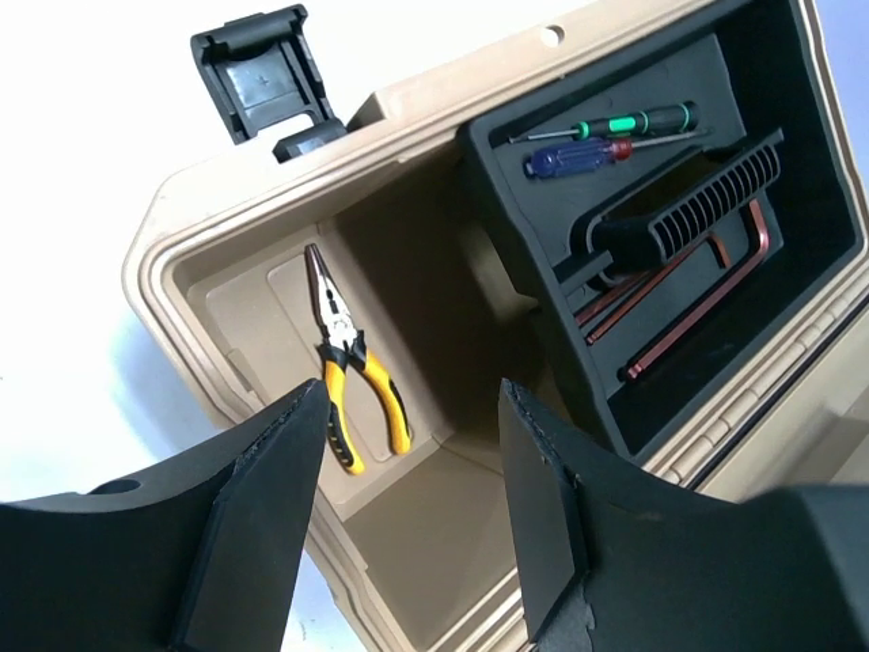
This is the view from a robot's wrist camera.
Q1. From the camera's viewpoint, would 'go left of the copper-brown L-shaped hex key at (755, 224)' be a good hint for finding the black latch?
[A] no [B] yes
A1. [B]

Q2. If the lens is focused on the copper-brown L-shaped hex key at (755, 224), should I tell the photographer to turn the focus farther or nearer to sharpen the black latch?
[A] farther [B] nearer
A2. [B]

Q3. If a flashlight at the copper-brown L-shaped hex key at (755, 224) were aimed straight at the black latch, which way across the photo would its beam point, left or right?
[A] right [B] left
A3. [B]

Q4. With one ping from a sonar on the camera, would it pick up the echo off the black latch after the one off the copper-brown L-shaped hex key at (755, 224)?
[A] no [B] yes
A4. [A]

